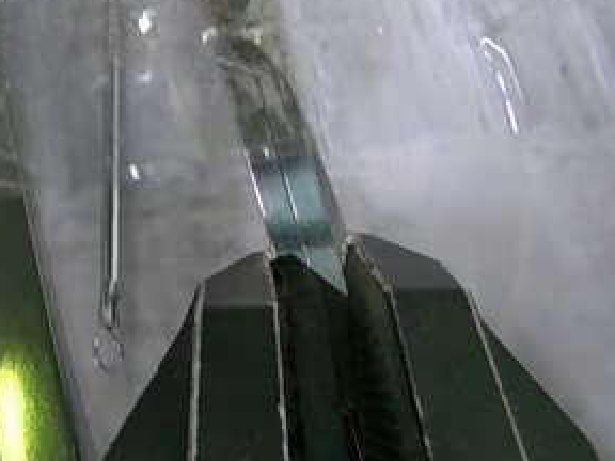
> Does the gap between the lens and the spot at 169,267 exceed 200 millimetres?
Nope.
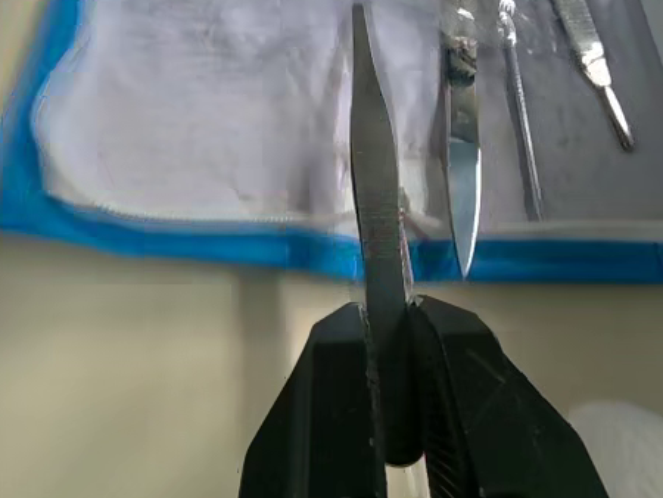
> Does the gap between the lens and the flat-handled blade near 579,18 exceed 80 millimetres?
Yep.
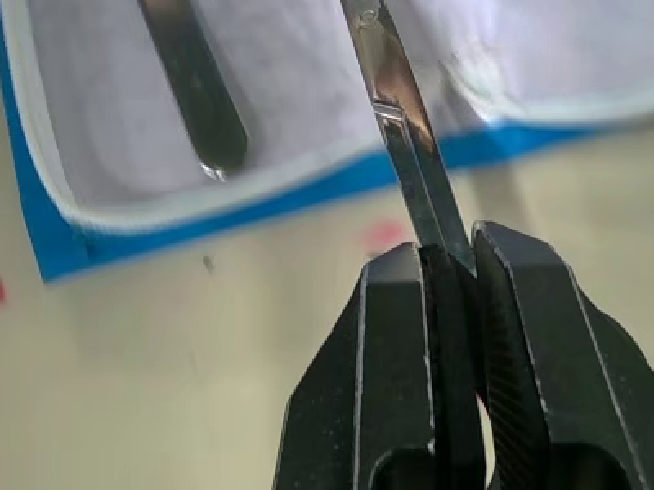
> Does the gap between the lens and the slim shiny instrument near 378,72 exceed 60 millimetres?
Yep.
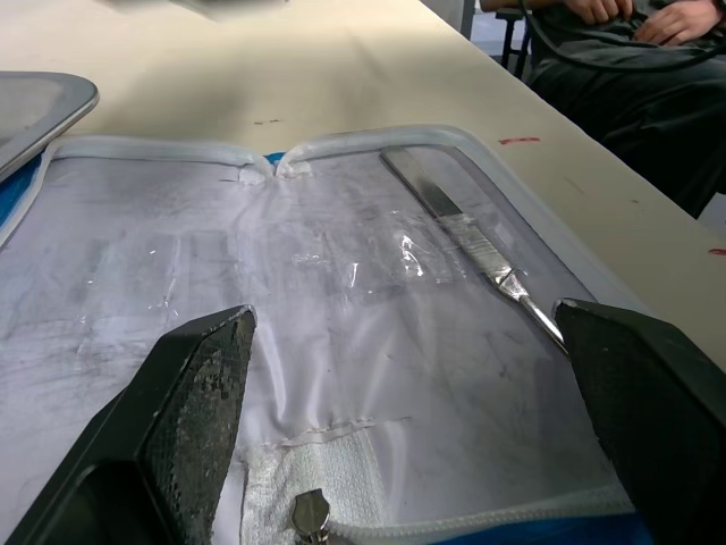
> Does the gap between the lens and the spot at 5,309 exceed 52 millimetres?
Yep.
